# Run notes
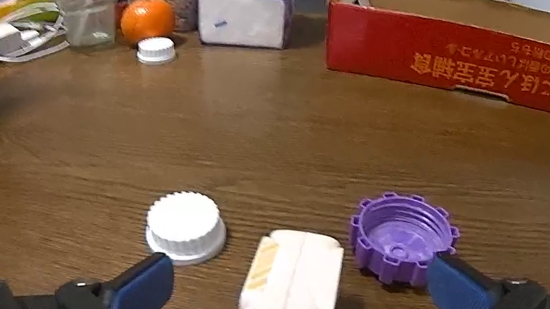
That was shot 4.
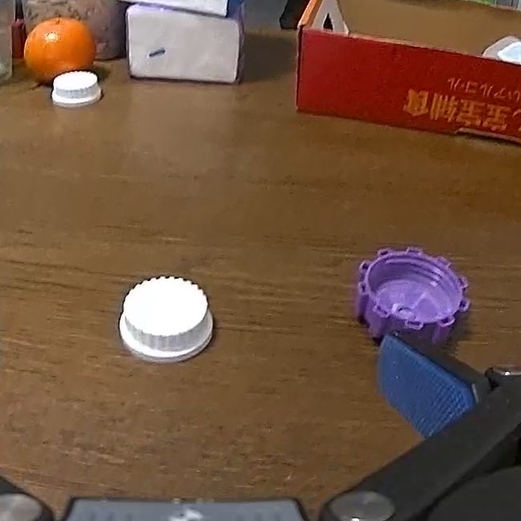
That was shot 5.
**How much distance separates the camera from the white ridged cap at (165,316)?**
about 10.1 inches

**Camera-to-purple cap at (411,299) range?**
about 10.8 inches

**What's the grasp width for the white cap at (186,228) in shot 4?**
about 1.6 inches

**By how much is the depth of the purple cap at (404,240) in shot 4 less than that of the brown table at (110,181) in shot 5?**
6.8 inches

